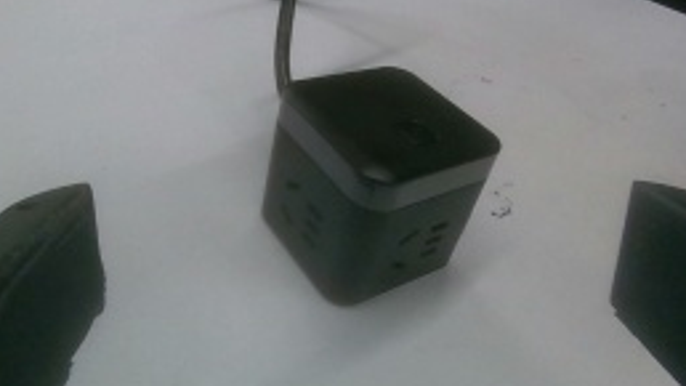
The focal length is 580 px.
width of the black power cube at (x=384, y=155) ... 7.3 cm.
